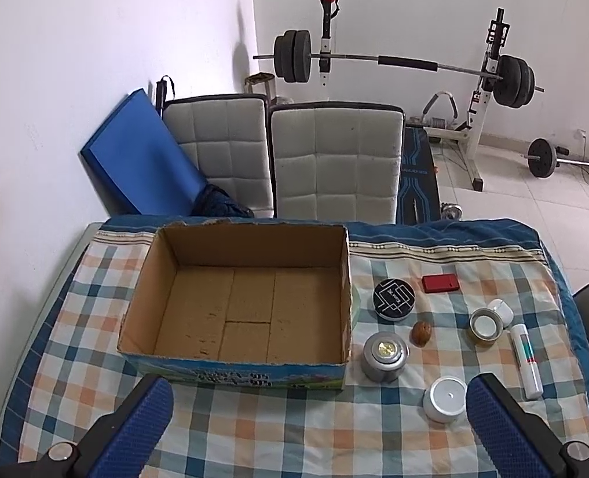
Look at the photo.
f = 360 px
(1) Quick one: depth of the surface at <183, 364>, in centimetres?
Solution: 48.0 centimetres from the camera.
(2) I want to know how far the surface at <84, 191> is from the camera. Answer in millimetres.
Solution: The depth is 862 millimetres.
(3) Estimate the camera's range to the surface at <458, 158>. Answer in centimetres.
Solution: The camera is 230.2 centimetres from the surface at <458, 158>.
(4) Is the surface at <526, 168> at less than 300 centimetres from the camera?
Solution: yes
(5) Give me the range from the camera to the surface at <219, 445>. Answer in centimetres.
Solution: Close to 46.7 centimetres.
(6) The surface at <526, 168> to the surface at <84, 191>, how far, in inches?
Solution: roughly 107.4 inches
